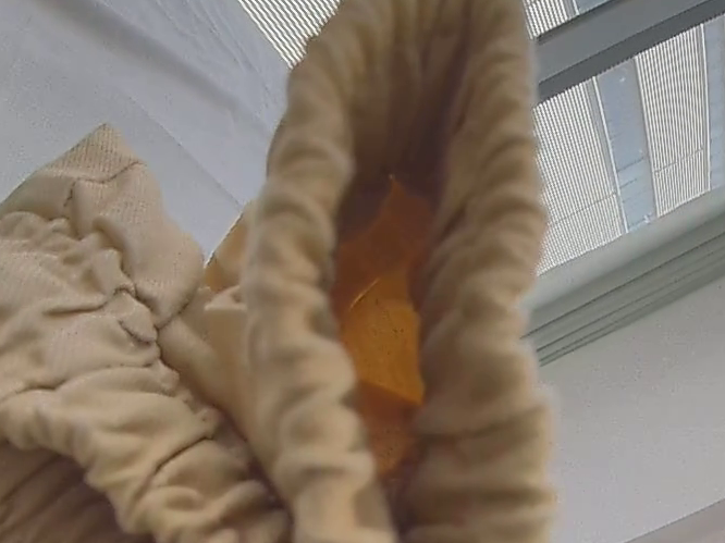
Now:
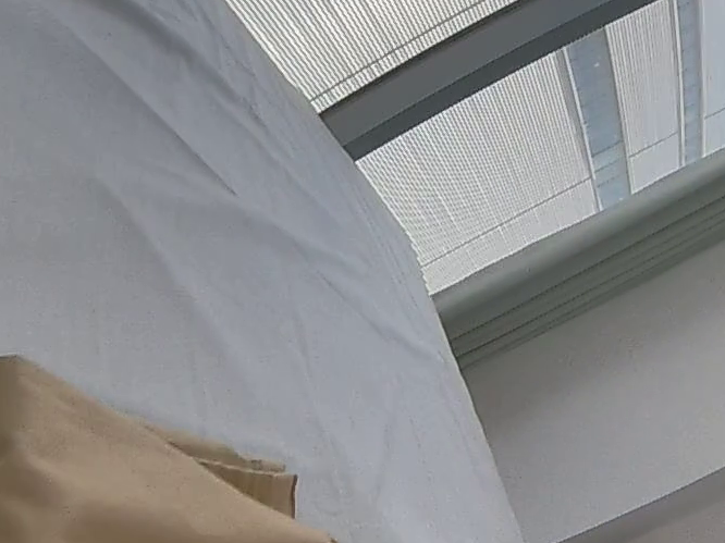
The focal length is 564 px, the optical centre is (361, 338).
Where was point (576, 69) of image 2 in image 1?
[602, 85]
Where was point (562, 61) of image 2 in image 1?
[588, 90]
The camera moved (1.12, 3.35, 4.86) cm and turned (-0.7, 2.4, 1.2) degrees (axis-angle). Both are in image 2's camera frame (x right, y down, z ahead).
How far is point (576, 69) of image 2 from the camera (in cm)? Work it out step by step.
In image 1: (602, 85)
Lens distortion: too large to triangulate
Depth: about 138.7 cm
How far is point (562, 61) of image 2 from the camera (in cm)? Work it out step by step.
In image 1: (588, 90)
Lens distortion: too large to triangulate
Depth: about 135.3 cm
